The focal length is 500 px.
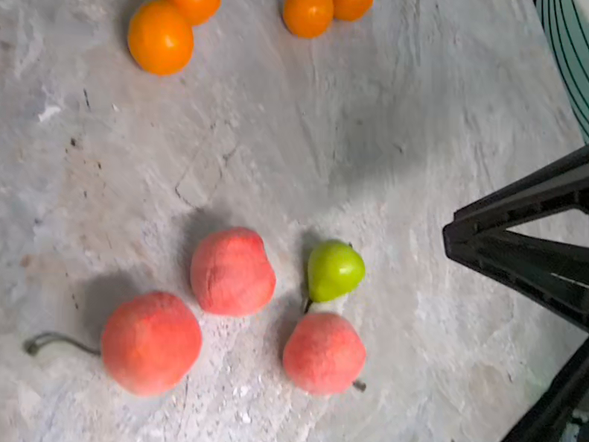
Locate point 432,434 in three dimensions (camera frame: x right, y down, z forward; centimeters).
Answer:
(9.0, 13.2, 33.1)

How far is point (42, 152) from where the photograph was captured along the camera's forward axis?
224mm

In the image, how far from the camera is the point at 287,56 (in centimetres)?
33.0

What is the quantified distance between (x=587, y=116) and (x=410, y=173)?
0.375m

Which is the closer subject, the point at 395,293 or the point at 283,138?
the point at 283,138

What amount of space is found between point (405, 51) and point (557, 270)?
0.245 m

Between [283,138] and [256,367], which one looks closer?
[256,367]

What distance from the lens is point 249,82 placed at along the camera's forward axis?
1.004ft

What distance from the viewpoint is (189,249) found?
257 millimetres

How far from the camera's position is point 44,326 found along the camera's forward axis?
0.683 feet

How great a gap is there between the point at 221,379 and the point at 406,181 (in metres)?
0.197

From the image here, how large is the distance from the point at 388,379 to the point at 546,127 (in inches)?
13.04

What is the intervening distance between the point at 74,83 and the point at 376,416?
0.797ft

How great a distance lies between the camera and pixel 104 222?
23.4 cm

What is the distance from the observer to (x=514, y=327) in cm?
41.3

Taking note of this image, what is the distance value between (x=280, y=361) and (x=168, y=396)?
0.218 feet

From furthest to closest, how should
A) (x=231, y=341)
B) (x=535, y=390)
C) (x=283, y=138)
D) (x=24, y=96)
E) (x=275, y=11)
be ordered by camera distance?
1. (x=535, y=390)
2. (x=275, y=11)
3. (x=283, y=138)
4. (x=231, y=341)
5. (x=24, y=96)

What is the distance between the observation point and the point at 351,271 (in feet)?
0.928

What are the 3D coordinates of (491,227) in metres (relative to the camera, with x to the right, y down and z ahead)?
(0.083, 0.003, 0.219)

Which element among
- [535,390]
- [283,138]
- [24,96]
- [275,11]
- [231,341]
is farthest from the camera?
[535,390]

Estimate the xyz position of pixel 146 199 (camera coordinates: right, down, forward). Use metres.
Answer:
(-0.075, -0.010, 0.249)

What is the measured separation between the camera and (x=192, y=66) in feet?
0.930

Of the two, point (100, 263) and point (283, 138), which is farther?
point (283, 138)
